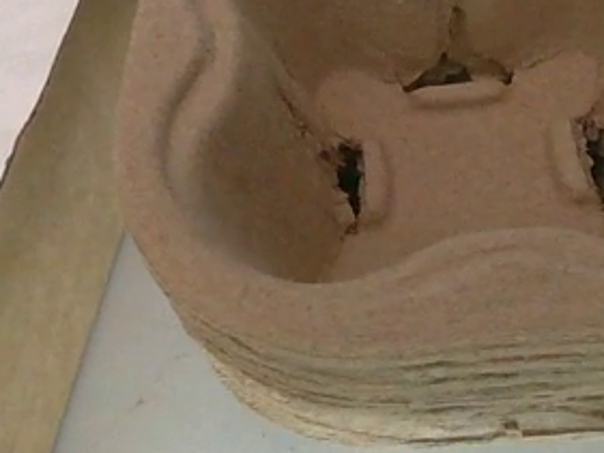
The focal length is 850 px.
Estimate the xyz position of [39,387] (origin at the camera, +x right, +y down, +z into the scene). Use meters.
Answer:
(-0.047, 0.029, 0.159)

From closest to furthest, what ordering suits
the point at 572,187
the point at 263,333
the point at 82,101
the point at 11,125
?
the point at 263,333 → the point at 572,187 → the point at 82,101 → the point at 11,125

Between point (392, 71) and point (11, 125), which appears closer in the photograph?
point (392, 71)

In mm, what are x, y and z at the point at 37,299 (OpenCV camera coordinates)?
(-48, 13, 157)

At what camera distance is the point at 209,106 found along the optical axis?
0.12 metres

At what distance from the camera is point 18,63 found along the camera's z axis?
201mm

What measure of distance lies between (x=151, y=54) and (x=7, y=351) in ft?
0.20

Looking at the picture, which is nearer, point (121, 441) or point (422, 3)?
point (422, 3)

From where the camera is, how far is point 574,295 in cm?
9.7

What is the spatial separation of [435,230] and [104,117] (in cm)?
7.6

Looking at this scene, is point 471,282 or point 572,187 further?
point 572,187

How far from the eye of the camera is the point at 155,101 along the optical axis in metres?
0.12

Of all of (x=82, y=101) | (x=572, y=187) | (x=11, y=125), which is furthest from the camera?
(x=11, y=125)

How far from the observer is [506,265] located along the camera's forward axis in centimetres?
9.9

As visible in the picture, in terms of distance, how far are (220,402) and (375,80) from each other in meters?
0.07

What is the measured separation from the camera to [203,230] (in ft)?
0.36

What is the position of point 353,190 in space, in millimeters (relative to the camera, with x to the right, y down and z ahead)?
(9, -7, 152)

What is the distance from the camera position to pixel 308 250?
0.14 meters

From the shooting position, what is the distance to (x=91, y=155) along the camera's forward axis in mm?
174

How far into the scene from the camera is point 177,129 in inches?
4.69

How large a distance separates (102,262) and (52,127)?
1.34 inches

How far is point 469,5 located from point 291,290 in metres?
0.07
